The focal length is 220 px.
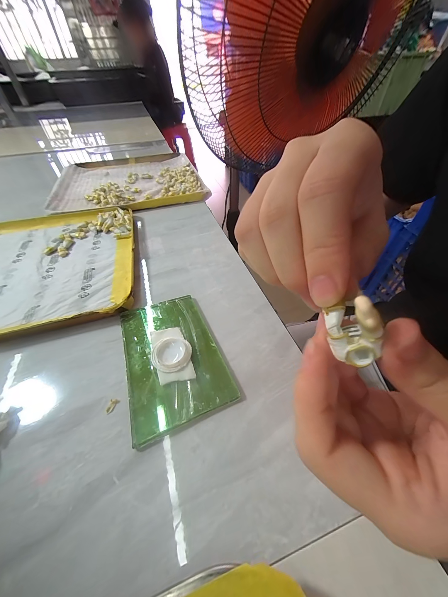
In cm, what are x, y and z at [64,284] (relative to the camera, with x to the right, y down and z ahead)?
(-16.1, -1.4, 21.8)

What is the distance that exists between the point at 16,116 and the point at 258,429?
1653mm

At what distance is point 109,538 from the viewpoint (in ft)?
0.336

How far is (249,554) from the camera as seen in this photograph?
0.321 ft

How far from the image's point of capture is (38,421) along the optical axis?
0.138 meters

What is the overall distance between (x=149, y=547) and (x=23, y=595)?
0.052 metres

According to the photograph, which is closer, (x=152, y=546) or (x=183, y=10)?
(x=152, y=546)

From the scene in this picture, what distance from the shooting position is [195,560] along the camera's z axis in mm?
97

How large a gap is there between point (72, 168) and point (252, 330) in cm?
50.2

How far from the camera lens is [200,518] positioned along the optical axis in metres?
0.106

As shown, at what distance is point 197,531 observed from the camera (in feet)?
0.338

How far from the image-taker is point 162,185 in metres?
0.393

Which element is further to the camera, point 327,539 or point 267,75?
point 267,75

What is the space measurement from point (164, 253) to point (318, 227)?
0.688 feet

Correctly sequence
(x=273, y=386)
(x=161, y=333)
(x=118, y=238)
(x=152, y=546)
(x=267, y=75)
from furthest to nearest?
(x=267, y=75) > (x=118, y=238) > (x=161, y=333) > (x=273, y=386) > (x=152, y=546)

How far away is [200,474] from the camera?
11.8 cm

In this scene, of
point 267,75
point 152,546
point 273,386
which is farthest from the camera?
point 267,75

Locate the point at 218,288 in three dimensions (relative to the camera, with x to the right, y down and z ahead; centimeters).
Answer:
(-0.6, -1.0, 21.6)

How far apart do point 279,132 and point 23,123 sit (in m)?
1.385

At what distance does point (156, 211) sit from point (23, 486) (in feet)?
1.053

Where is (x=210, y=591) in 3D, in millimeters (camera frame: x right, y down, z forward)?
(-5, 107, 79)

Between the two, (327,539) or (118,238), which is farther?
(118,238)

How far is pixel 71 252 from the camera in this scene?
0.259m
